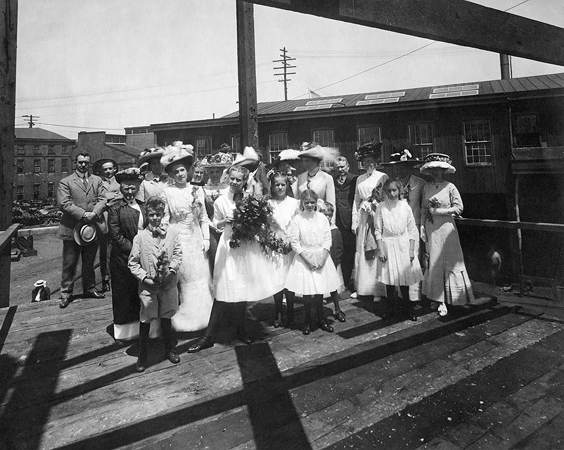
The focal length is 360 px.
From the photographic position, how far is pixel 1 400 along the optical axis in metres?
3.04

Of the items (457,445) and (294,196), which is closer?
(457,445)

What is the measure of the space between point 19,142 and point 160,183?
63.3 meters

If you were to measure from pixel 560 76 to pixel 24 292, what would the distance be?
82.2 ft

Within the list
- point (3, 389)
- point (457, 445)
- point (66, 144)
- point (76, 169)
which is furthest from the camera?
point (66, 144)

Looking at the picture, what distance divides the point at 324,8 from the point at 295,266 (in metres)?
2.81

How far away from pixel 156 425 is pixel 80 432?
539 millimetres

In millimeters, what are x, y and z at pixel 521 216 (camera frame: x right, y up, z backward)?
(10142, 348, -15203)

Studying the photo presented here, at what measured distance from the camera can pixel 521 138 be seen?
1630 centimetres

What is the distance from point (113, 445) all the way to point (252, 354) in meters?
1.59

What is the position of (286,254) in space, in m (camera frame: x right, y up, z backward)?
(0.05, -0.36, -4.41)

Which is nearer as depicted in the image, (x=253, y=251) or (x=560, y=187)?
(x=253, y=251)

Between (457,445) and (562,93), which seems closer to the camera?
(457,445)

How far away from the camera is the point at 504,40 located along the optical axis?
291 cm

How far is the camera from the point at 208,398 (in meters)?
2.98

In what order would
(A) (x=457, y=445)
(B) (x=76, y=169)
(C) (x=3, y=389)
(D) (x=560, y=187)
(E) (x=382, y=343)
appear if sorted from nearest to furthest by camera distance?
(A) (x=457, y=445) < (C) (x=3, y=389) < (E) (x=382, y=343) < (B) (x=76, y=169) < (D) (x=560, y=187)

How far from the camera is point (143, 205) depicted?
4.35 meters

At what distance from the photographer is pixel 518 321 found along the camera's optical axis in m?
4.68

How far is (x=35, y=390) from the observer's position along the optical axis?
124 inches

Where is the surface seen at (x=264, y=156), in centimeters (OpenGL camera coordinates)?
(-94, 378, -1969)

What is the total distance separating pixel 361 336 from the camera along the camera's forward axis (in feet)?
13.9

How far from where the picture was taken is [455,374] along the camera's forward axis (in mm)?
3352

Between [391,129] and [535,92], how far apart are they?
5.89m
